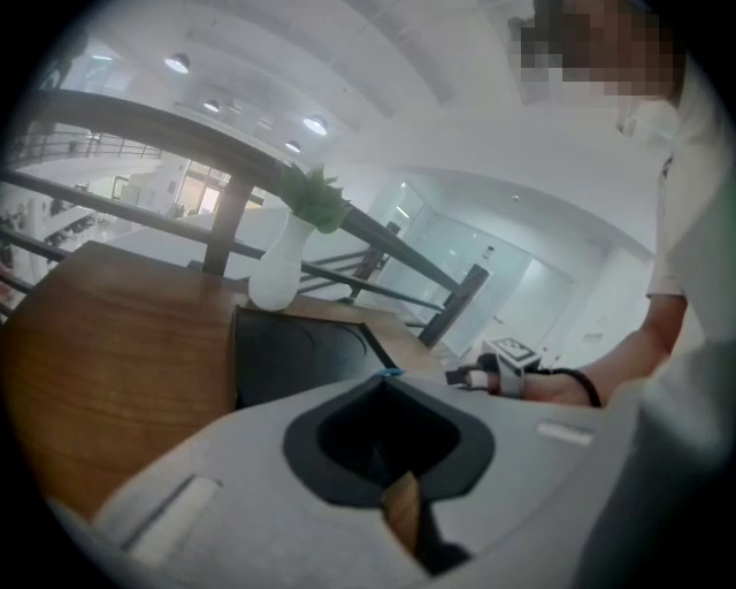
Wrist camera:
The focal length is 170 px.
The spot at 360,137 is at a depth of 3621 mm.
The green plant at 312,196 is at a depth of 268 mm.
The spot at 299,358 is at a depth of 213 mm.
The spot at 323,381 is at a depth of 204 mm.
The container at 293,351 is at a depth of 217 mm.
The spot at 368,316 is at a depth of 617 mm.
